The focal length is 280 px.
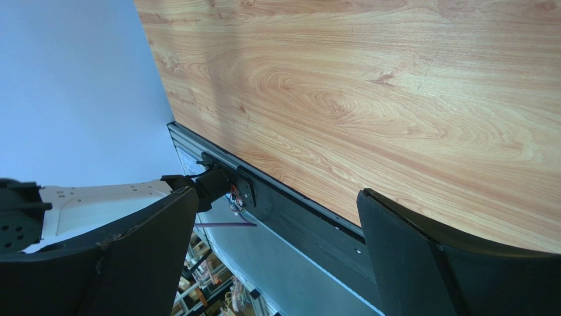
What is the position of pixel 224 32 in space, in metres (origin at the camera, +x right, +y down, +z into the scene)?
(-0.077, -0.181, 0.410)

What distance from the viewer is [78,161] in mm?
717

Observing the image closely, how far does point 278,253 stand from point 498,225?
1.485ft

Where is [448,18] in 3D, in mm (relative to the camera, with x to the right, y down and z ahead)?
(121, -98, 197)

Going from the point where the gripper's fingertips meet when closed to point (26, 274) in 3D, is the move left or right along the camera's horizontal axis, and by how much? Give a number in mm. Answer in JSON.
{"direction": "left", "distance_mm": 45}

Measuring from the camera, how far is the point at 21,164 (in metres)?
0.65

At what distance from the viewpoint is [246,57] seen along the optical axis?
15.59 inches

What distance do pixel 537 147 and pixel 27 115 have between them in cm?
85.6

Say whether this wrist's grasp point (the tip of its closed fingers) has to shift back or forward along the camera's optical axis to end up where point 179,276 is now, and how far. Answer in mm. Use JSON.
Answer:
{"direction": "back", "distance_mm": 25}

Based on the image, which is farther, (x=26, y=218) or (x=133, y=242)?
(x=26, y=218)

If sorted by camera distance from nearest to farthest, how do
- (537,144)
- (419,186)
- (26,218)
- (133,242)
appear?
(133,242)
(537,144)
(419,186)
(26,218)

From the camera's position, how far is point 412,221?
92mm

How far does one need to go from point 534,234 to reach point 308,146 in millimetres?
239

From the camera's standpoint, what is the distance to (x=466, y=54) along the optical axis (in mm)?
199

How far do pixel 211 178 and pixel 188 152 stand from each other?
231mm

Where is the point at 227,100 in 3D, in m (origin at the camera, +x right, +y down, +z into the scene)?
(-0.086, -0.098, 0.493)

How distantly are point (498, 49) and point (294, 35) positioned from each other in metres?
0.19

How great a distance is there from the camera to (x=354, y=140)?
1.034 ft

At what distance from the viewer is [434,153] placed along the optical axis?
0.825 ft

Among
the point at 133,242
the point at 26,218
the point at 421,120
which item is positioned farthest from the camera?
the point at 26,218

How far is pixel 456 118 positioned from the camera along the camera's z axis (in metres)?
0.22

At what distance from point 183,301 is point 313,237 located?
13.962 ft

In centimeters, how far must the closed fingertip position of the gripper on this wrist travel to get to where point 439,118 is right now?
16.8

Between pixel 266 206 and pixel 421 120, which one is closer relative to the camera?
pixel 421 120

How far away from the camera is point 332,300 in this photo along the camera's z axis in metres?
0.53

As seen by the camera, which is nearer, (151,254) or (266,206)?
(151,254)

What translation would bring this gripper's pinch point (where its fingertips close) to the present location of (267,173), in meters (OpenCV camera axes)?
(-0.017, 0.012, 0.357)
